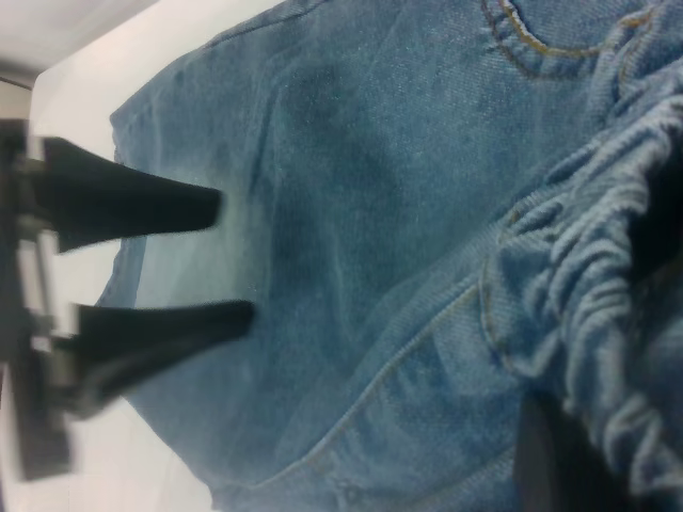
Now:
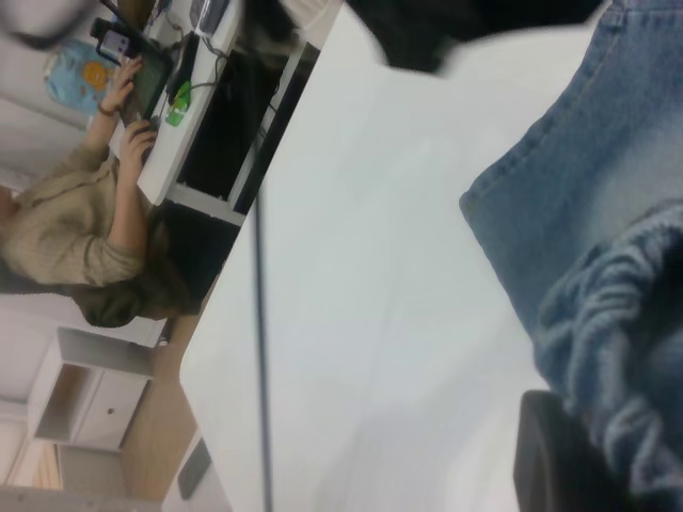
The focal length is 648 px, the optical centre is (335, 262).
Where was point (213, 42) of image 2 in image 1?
out of view
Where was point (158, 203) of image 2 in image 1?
out of view
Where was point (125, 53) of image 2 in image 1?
out of view
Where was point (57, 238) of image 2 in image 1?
out of view
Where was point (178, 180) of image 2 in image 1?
out of view
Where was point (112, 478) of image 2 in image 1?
out of view
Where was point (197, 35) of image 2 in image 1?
out of view
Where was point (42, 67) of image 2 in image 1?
out of view
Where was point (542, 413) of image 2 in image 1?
on the gripper
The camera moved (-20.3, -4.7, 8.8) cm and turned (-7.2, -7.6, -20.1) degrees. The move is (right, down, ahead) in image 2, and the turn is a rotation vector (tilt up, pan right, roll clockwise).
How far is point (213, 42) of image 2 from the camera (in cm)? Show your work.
In image 1: out of view, so can't triangulate
Depth ≈ 150.6 cm
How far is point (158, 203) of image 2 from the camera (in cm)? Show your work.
In image 1: out of view, so can't triangulate
Depth ≈ 154.6 cm
